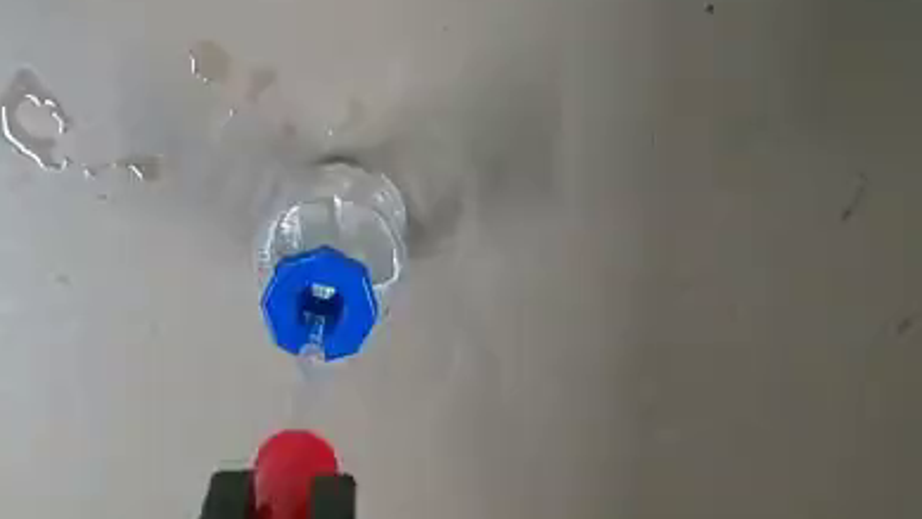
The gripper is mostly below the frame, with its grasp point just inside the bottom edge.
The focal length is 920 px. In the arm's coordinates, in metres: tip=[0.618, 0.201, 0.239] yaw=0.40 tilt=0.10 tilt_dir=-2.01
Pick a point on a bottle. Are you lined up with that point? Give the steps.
Bottle: at (330, 252)
Spot straight below the gripper: (342, 298)
Error right in the picture: about -0.004 m
Error up in the picture: about 0.014 m
Picture right, in the arm's axes = (cos(yaw), sin(yaw)) = (cos(0.40), sin(0.40)) = (0.921, 0.389)
Picture up, in the arm's axes = (-sin(yaw), cos(yaw)) = (-0.389, 0.921)
Move = error right * picture right + error up * picture up = -0.004 * (0.921, 0.389) + 0.014 * (-0.389, 0.921) = (-0.009, 0.011) m
Goal = tip + move = (0.618, 0.201) + (-0.009, 0.011) = (0.609, 0.212) m
Length of the move = sqrt((-0.009)^2 + 0.011^2) = 0.014 m
Lined up (within 0.02 m)? 0.014 < 0.02, so yes
